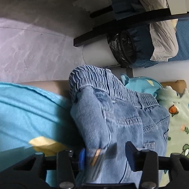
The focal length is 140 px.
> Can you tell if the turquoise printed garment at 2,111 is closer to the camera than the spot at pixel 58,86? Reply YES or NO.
YES
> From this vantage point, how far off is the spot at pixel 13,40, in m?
0.482 m
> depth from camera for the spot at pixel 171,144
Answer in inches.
22.1 in
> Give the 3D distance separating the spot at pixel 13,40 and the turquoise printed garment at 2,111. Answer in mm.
494 mm
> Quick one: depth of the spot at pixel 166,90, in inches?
23.0 in
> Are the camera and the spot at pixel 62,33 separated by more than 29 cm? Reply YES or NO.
YES
